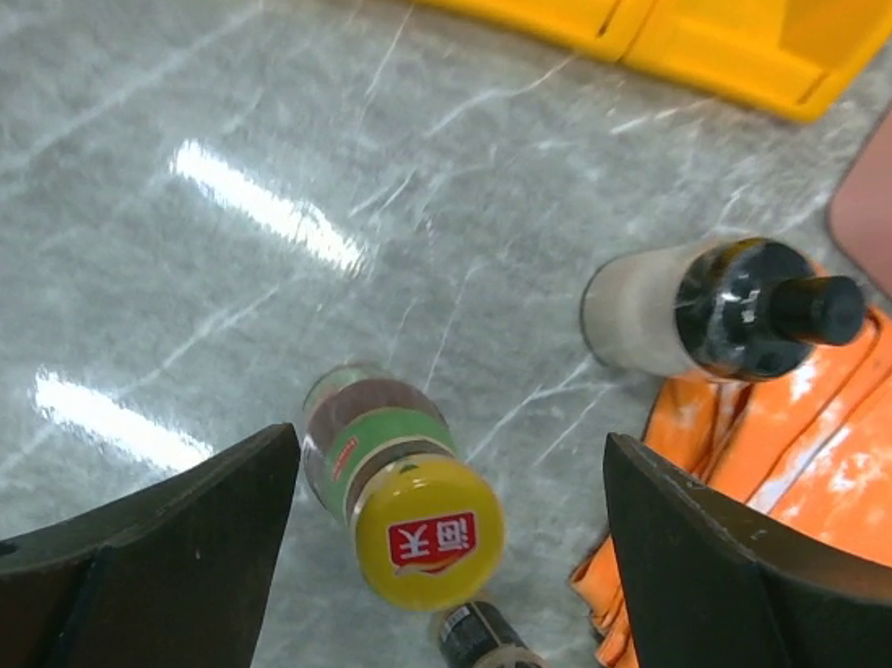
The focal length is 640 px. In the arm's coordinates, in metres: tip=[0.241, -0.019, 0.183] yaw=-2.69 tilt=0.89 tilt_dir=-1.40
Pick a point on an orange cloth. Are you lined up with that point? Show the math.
Orange cloth: at (861, 449)
Going straight down, the gripper lands at: (450, 443)
Offset right in the image ≈ 0.285 m
Offset up in the image ≈ -0.036 m
Image right, in the arm's axes = (cos(yaw), sin(yaw)) = (cos(-2.69), sin(-2.69)) = (-0.900, -0.436)
Image up, in the arm's axes = (-sin(yaw), cos(yaw)) = (0.436, -0.900)
Move = offset right * image right + offset up * image up = 0.285 * (-0.900, -0.436) + (-0.036) * (0.436, -0.900) = (-0.272, -0.092) m
New position = tip + move = (0.241, -0.019) + (-0.272, -0.092) = (-0.031, -0.111) m
Distance to move = sqrt((-0.272)^2 + (-0.092)^2) = 0.287 m
Lined up (within 0.02 m)? 0.287 >= 0.02, so no
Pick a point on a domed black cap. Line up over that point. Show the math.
Domed black cap: at (819, 311)
Going straight down, the gripper lands at: (450, 443)
Offset right in the image ≈ 0.140 m
Offset up in the image ≈ 0.036 m
Image right, in the arm's axes = (cos(yaw), sin(yaw)) = (cos(-2.69), sin(-2.69)) = (-0.900, -0.436)
Image up, in the arm's axes = (-sin(yaw), cos(yaw)) = (0.436, -0.900)
Move = offset right * image right + offset up * image up = 0.140 * (-0.900, -0.436) + 0.036 * (0.436, -0.900) = (-0.110, -0.093) m
New position = tip + move = (0.241, -0.019) + (-0.110, -0.093) = (0.131, -0.112) m
Distance to move = sqrt((-0.110)^2 + (-0.093)^2) = 0.144 m
Lined up to begin with (within 0.02 m)? 0.144 >= 0.02, so no
